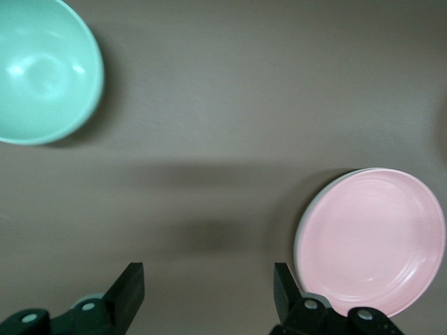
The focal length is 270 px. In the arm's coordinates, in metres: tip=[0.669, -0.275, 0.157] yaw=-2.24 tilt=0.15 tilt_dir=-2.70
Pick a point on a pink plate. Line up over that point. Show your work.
Pink plate: pixel (372, 241)
Going straight down, the gripper lands at: (198, 202)
Offset right in the image ≈ 0.226 m
Offset up in the image ≈ -0.065 m
Image right, in the arm's axes = (cos(yaw), sin(yaw)) = (cos(-2.24), sin(-2.24)) = (-0.620, -0.784)
Image up, in the arm's axes = (-sin(yaw), cos(yaw)) = (0.784, -0.620)
Move = offset right × image right + offset up × image up = 0.226 × (-0.620, -0.784) + (-0.065) × (0.784, -0.620) = (-0.191, -0.137) m
New position = tip + move = (0.669, -0.275) + (-0.191, -0.137) = (0.478, -0.412) m
Distance to move = √((-0.191)² + (-0.137)²) = 0.235 m
Lined up before moving (within 0.02 m)? 0.235 ≥ 0.02, so no
